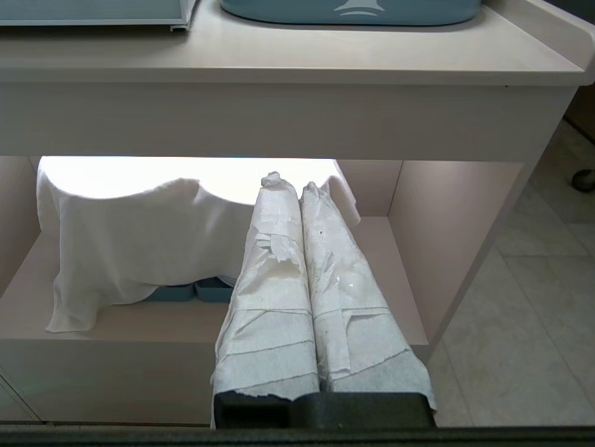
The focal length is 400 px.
what depth is point (199, 260) at
Use millimetres. Digits only.
Answer:
674
In terms of distance from the camera, does point (78, 322) exceed point (59, 41)? Answer yes or no.
Answer:
yes
Report the depth value at point (441, 23). Use millimetres. Digits only.
Answer:
487
For this image, determine the depth of point (539, 74). Use millimetres. Digits only.
Answer:
397
